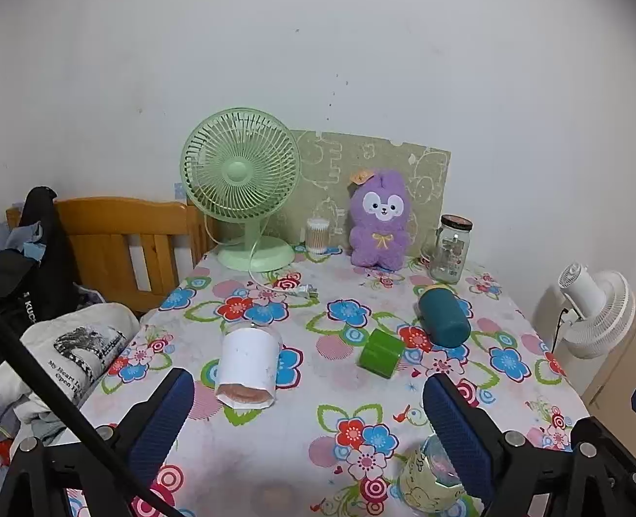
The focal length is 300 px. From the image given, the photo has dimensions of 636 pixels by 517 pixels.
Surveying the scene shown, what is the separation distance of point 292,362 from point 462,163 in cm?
62.1

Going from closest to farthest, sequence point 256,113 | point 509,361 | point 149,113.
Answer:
point 509,361 → point 256,113 → point 149,113

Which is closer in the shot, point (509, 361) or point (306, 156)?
point (509, 361)

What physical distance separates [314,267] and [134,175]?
568 millimetres

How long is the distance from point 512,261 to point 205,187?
2.699 ft

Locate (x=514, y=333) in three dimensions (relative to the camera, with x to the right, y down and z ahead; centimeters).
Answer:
(37.2, 13.1, 46.5)

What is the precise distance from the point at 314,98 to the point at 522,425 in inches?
28.92

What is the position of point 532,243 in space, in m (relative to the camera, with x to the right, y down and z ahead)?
(0.640, -0.061, 0.729)

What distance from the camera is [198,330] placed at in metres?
0.42

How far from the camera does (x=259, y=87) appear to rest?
2.038 feet

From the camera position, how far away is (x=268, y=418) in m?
0.29

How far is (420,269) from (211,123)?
0.55 m

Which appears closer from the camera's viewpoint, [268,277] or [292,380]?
[292,380]

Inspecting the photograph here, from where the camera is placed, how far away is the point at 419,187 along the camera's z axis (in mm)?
699

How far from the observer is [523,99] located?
581 millimetres

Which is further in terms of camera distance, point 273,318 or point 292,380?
point 273,318

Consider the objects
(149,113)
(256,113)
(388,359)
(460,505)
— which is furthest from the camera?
(149,113)

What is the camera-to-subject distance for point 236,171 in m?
0.48

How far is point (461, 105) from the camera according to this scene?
61.1 centimetres

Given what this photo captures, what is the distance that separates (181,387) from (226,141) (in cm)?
46.8

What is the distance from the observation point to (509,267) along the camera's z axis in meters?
0.76

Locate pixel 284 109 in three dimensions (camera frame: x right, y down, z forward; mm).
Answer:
(-75, -353, 644)

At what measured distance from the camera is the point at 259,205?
53.6cm
